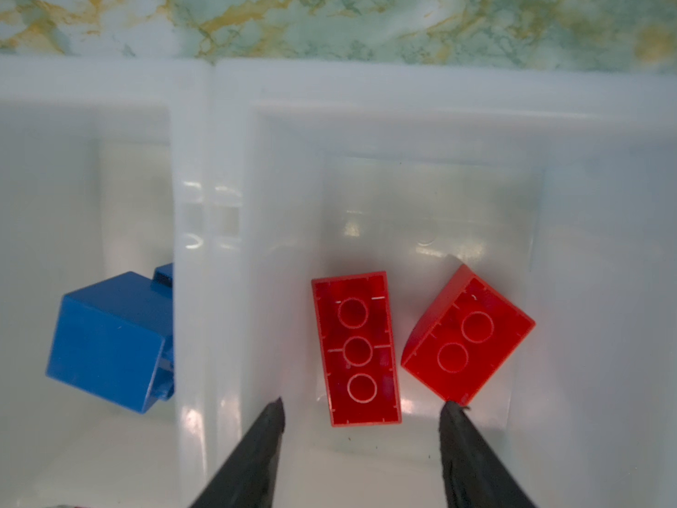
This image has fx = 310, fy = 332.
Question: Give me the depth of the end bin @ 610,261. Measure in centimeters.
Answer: Around 8.6 cm.

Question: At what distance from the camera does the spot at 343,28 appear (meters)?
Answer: Around 0.138 m.

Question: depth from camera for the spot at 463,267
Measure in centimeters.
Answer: Around 13.4 cm.

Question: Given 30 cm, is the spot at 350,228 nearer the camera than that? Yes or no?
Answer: Yes.

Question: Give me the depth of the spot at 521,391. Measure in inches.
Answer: Around 5.5 in.

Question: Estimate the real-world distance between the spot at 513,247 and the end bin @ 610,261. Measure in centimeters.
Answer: Around 5.1 cm.

